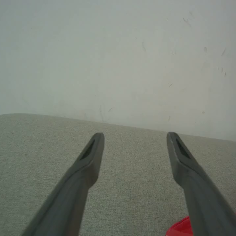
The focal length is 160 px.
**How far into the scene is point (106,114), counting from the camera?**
0.625 metres

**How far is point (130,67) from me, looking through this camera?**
0.539 metres

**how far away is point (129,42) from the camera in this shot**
0.503 metres

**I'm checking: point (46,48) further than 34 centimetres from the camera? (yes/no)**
yes

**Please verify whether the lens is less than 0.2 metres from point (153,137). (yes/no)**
no

